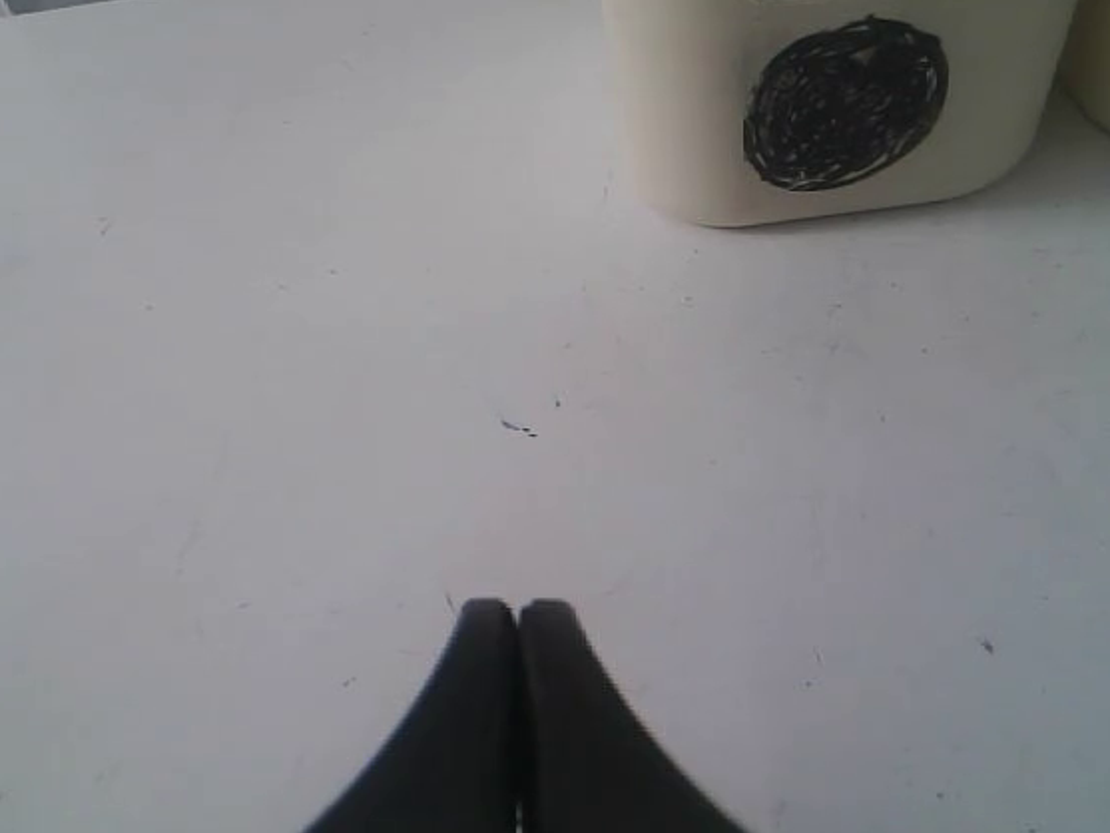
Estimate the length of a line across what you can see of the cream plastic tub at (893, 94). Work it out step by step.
Actual size ≈ 14.5 cm
Opposite edges: (622, 100), (1045, 100)
Apparent size = 1045 - 622 = 423 px
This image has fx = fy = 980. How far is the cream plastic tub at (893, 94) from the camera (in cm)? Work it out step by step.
Distance from the camera = focal length * actual size / apparent size = 980 * 14.5 / 423 = 33.6 cm
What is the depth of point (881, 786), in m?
0.22
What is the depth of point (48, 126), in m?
0.54
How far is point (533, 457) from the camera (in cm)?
31.0
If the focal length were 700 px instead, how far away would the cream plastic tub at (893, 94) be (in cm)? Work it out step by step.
Distance from the camera = focal length * actual size / apparent size = 700 * 14.5 / 423 = 24.0 cm
